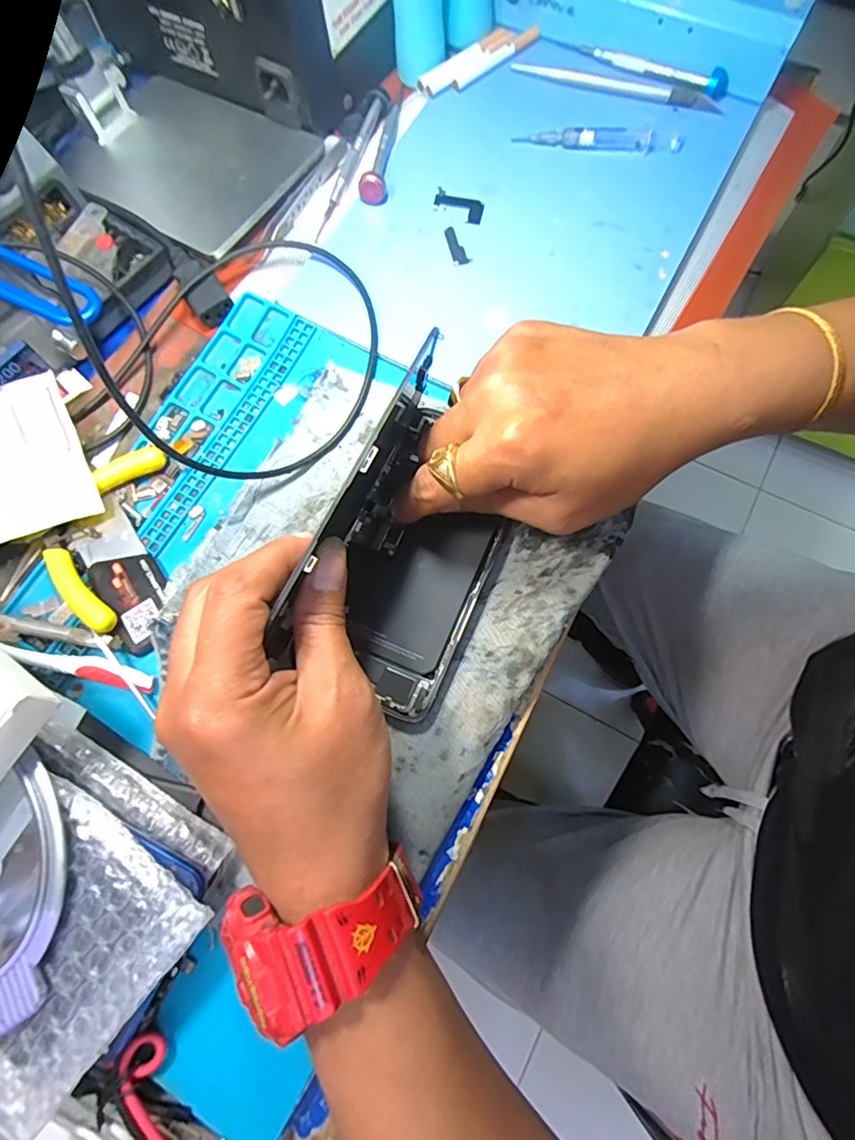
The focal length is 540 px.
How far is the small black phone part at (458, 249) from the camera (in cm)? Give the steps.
Endpoints: (445, 228), (465, 265)
Actual span ≈ 2.7 cm
Span in pixels = sqrt((465 - 445)^2 + (265 - 228)^2) = 42 px
Distance from the camera = focal length * actual span / span in pixels = 540 * 2.7 / 42 = 34.7 cm
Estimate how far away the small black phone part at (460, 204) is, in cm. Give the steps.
Endpoints: (433, 200), (482, 214)
Actual span ≈ 3.4 cm
Span in pixels = sqrt((482 - 433)^2 + (214 - 200)^2) = 51 px
Distance from the camera = focal length * actual span / span in pixels = 540 * 3.4 / 51 = 36.0 cm
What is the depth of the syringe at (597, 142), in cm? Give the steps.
Endpoints: (515, 137), (682, 147)
Actual span ≈ 11.2 cm
Span in pixels = sqrt((682 - 515)^2 + (147 - 137)^2) = 167 px
Distance from the camera = focal length * actual span / span in pixels = 540 * 11.2 / 167 = 36.2 cm
